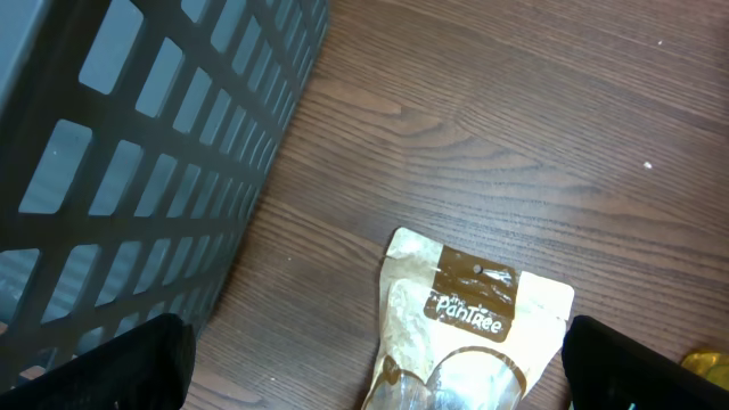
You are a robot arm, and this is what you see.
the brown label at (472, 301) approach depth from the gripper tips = 166 mm.
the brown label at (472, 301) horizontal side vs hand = Right.
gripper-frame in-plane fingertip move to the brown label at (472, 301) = Right 87 mm, down 130 mm.
